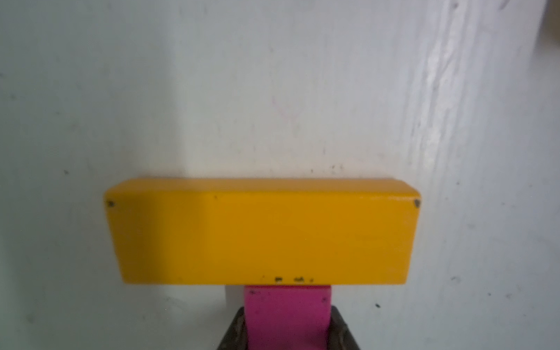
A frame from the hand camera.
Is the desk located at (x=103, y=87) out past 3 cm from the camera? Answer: yes
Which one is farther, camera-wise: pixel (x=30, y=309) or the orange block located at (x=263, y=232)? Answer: pixel (x=30, y=309)
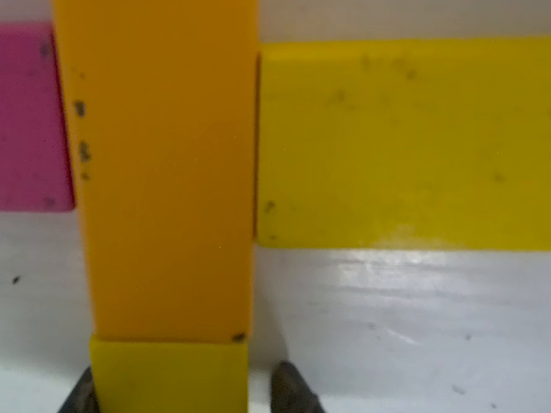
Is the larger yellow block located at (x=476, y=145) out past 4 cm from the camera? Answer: yes
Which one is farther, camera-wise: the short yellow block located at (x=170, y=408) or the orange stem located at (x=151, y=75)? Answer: short yellow block
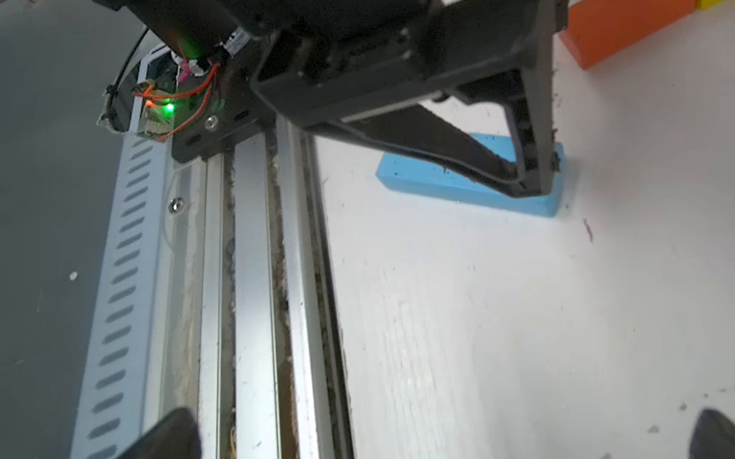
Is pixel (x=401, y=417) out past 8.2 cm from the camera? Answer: yes
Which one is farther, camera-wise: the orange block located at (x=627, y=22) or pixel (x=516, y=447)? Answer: orange block located at (x=627, y=22)
